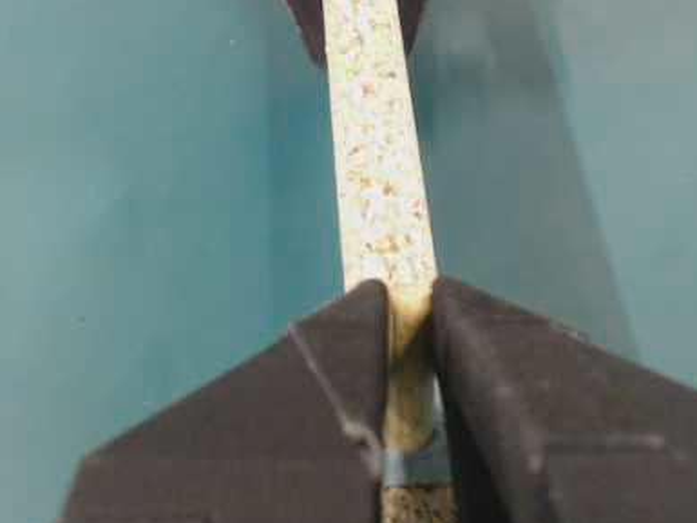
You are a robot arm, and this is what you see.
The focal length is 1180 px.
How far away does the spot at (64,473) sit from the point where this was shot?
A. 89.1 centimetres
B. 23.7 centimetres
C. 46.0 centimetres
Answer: B. 23.7 centimetres
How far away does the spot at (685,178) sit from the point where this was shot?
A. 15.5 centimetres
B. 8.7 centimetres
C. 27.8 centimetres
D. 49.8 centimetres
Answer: C. 27.8 centimetres
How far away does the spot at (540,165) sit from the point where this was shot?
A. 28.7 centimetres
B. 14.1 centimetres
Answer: A. 28.7 centimetres
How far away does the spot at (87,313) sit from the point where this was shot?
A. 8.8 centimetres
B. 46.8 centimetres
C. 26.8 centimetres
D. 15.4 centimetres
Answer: C. 26.8 centimetres
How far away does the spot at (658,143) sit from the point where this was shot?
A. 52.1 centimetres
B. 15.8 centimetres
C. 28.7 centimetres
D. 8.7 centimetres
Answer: C. 28.7 centimetres
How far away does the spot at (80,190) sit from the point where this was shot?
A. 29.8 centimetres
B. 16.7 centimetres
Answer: A. 29.8 centimetres
